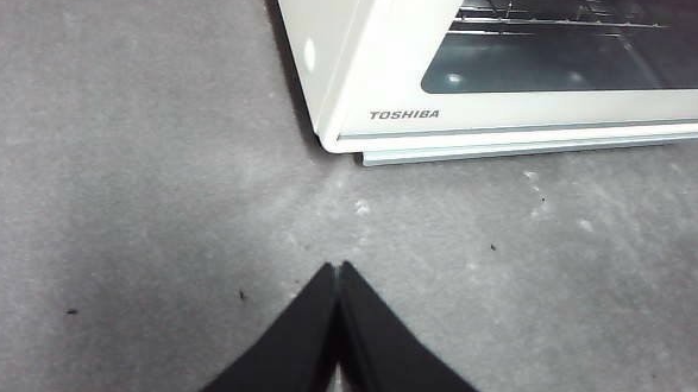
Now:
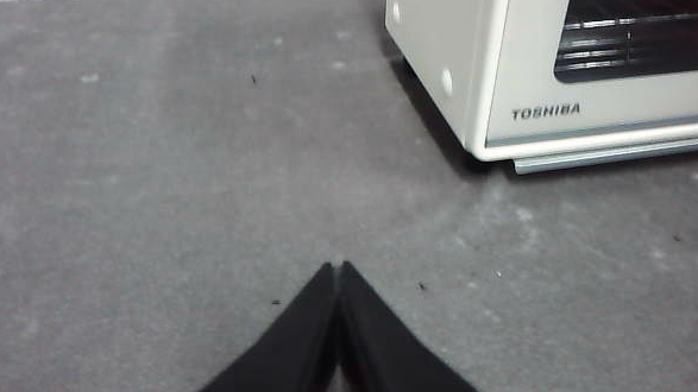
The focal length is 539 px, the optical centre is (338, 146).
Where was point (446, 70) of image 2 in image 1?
[311, 42]
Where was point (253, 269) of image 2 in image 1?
[50, 264]
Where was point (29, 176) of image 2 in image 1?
out of view
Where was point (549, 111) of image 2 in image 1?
[409, 114]
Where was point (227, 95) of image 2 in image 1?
out of view
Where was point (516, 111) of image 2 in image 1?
[375, 112]
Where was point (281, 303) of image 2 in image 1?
[78, 314]
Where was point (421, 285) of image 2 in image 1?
[241, 294]
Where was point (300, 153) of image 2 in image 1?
[129, 95]
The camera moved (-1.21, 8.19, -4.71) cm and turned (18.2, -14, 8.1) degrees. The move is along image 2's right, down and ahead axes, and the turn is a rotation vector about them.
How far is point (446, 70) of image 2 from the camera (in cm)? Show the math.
Match in image 1: (311, 42)
Lens distortion: small
Corrected for the turn = (311, 42) rotated by (-18.2, 14, -8.1) degrees = (442, 210)
Parallax in y = 210 − 70 = 140 px
Pixels from centre = 210 − 146 = 64 px
Depth = (focal length × move down − pixels from centre × move ahead) ÷ parallax = (539 × 8.19 − 64 × (-4.71)) ÷ 140 = (4414.41 − (-301.44)) ÷ 140 = 4715.85 ÷ 140 = 33.7 cm
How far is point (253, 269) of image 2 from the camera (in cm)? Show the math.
Match in image 1: (50, 264)
Lens distortion: small
Corrected for the turn = (50, 264) rotated by (-18.2, 14, -8.1) degrees = (208, 476)
Parallax in y = 476 − 269 = 207 px
Pixels from centre = 476 − 146 = 330 px
Depth = (focal length × move down − pixels from centre × move ahead) ÷ parallax = (539 × 8.19 − 330 × (-4.71)) ÷ 207 = (4414.41 − (-1554.3)) ÷ 207 = 5968.71 ÷ 207 = 28.8 cm
